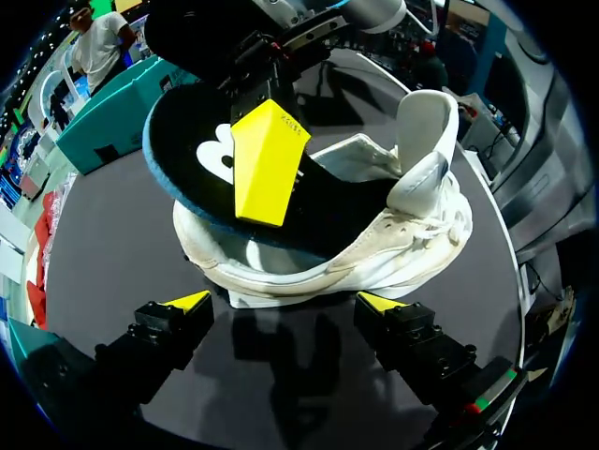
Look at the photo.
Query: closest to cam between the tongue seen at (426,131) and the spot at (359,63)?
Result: The tongue seen at (426,131) is in front.
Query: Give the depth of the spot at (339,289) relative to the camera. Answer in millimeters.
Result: 120 mm from the camera.
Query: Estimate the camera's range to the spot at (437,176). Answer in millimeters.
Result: Looks like 61 mm.
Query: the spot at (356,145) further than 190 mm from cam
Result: No.
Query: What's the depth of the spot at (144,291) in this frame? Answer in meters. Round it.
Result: Approximately 0.18 m.
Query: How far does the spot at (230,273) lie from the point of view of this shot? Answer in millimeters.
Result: It's roughly 103 mm from the lens.
